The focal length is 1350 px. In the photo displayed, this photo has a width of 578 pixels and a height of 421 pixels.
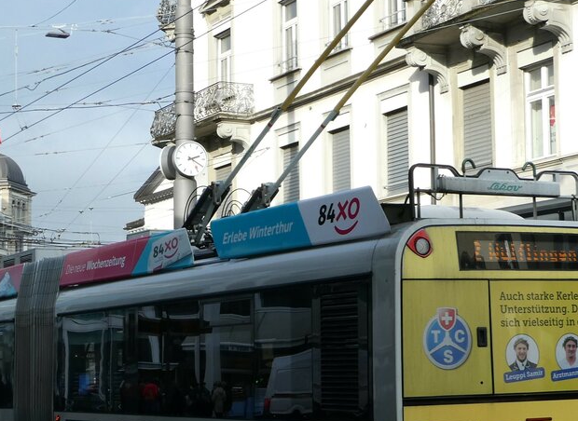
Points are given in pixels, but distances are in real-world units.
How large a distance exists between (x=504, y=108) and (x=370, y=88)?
16.1ft

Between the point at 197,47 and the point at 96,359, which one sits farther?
the point at 197,47

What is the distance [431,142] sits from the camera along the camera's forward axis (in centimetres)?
2678

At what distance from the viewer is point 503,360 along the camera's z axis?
33.4ft

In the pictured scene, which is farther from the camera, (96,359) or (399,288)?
(96,359)

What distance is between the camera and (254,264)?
12.0 meters

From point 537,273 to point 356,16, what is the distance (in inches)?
190

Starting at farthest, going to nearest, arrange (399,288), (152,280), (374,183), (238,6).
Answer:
(238,6)
(374,183)
(152,280)
(399,288)

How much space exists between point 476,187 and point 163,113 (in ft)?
78.3

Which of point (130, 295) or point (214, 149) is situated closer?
point (130, 295)

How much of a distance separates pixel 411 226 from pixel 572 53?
45.3 feet

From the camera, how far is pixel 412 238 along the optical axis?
9.99 m

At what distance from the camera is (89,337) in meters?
15.2

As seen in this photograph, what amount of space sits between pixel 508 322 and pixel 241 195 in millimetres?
26456

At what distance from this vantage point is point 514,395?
10166 millimetres

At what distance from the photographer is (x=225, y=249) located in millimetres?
12684

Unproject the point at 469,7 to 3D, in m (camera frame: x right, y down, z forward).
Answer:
(3.29, -3.70, 24.58)

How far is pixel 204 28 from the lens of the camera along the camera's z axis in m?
36.2

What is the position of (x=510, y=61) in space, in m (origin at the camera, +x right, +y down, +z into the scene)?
(4.04, -2.73, 24.61)

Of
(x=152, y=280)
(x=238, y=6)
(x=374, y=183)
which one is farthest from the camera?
(x=238, y=6)

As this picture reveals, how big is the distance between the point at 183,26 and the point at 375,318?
10.9 m

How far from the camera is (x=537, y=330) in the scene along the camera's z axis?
1038 centimetres

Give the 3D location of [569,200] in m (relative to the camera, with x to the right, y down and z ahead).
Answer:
(2.57, -0.09, 12.41)
